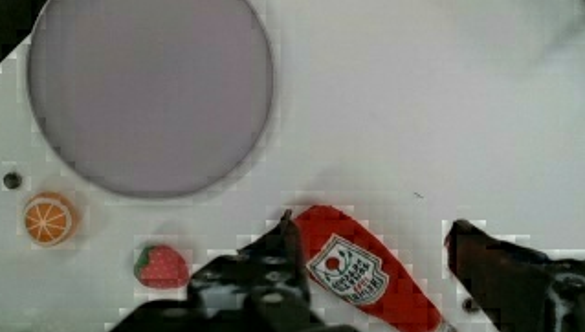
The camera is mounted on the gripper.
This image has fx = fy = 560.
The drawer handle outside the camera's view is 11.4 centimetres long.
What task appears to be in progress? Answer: Grasping the ketchup bottle.
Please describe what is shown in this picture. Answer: A dark gripper is positioned around a red ketchup bottle on a white surface, with a round greyish plate, a strawberry and a cut orange nearby.
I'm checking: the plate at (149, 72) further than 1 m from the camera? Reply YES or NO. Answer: NO.
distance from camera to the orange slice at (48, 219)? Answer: 0.563 m.
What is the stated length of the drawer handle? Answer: 11.4 centimetres.
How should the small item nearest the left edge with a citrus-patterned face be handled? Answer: Gently, gripping it by its sides.
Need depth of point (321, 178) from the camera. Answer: 0.592 m.
